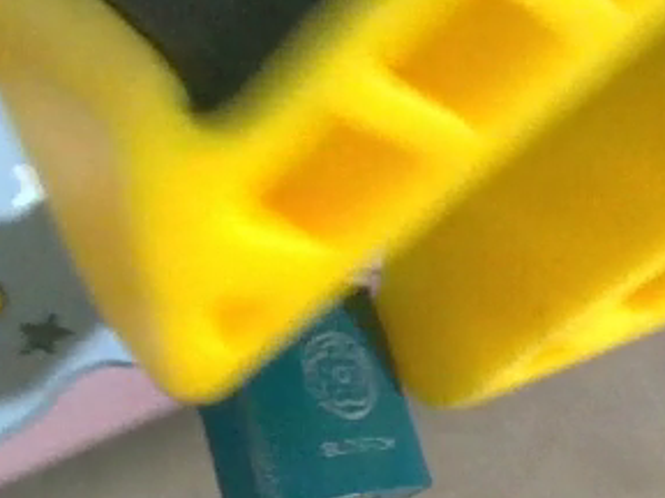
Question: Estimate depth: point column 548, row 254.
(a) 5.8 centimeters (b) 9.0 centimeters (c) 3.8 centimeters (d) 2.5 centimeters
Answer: (b)

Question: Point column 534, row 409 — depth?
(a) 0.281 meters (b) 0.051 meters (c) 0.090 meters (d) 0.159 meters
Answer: (d)

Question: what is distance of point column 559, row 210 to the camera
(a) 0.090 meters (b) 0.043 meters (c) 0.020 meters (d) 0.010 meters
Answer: (a)

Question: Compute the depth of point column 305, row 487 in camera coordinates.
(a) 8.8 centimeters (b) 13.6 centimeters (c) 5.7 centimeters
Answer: (a)

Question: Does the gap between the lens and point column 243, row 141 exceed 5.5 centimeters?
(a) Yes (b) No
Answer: (b)

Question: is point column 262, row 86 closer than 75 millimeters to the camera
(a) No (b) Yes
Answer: (b)

